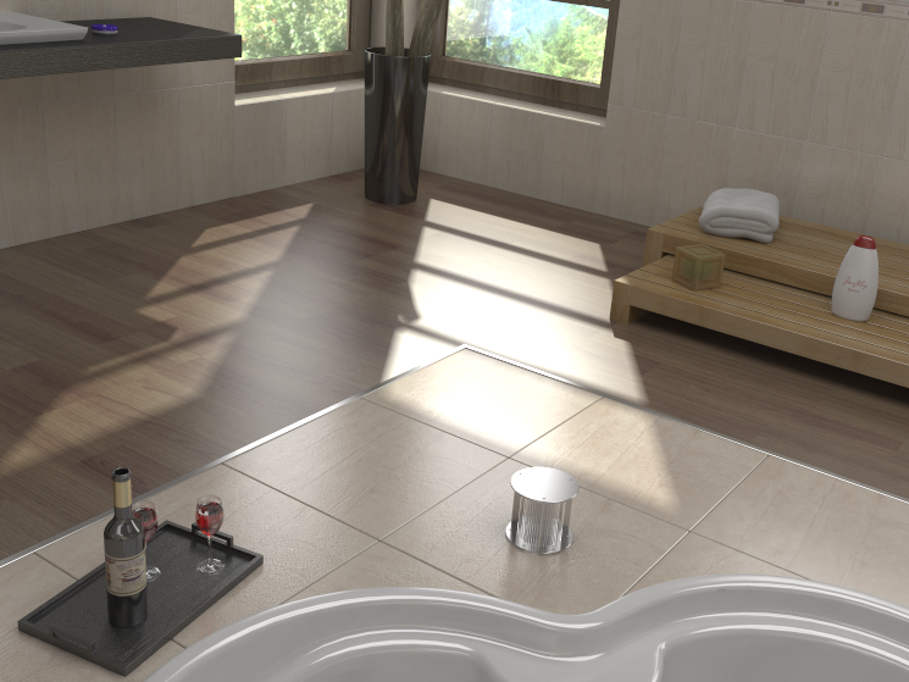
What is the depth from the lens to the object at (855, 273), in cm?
344.1
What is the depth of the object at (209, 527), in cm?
214.9
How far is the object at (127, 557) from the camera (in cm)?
196.0
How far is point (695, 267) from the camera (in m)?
3.603
